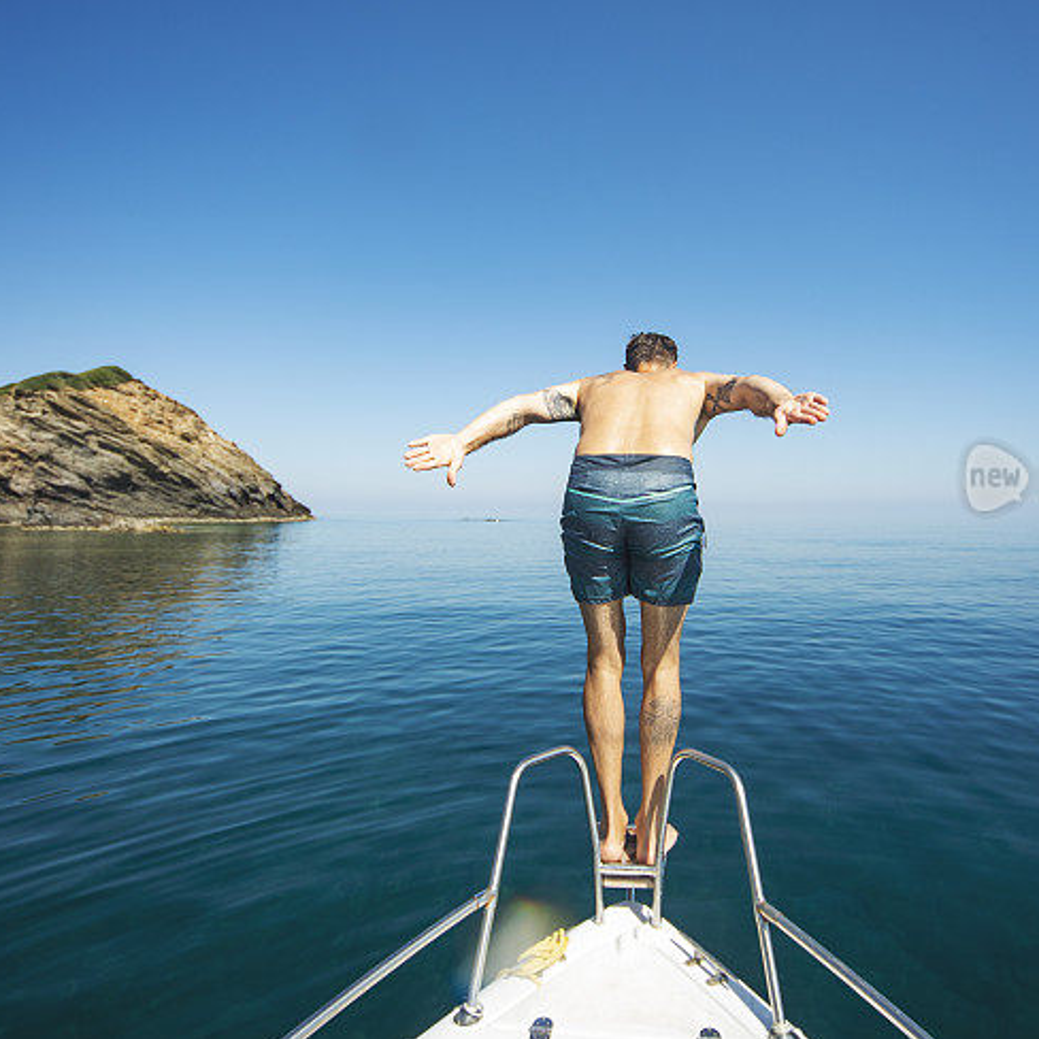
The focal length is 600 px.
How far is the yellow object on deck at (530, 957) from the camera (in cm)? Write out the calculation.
Opposite edges: (502, 978), (562, 928)
Physical size ~ 34.1 cm
Size in pixels = sqrt((562 - 502)**2 + (978 - 928)**2) = 78 px
Distance = focal length * physical size / size in pixels = 600 * 34.1 / 78 = 262.3 cm
